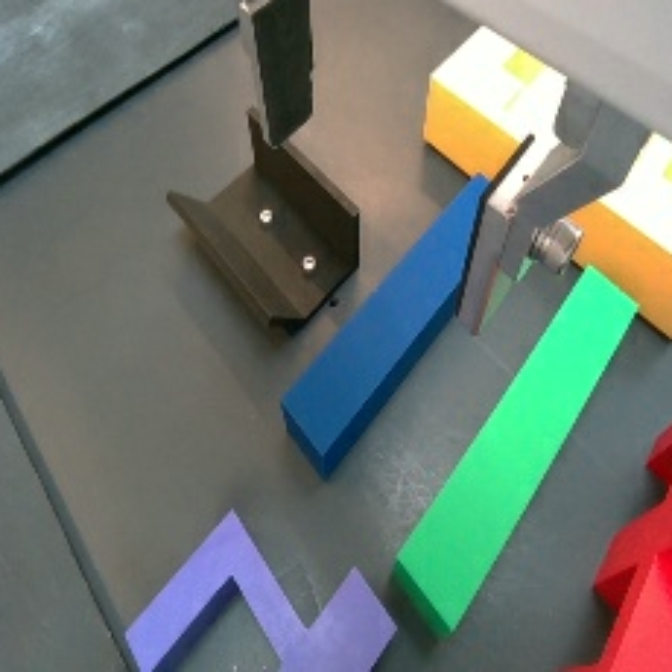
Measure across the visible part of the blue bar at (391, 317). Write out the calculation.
True size ≈ 5.1 cm
Opposite edges: (366, 298), (429, 347)
Size in the image = √((429 - 366)² + (347 - 298)²) = 80 px
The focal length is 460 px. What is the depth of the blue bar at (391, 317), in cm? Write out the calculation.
Depth = focal length · true size / size in the image = 460 · 5.1 / 80 = 29.3 cm
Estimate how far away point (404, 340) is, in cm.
28.3
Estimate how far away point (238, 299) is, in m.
0.340
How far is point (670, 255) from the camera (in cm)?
29.0
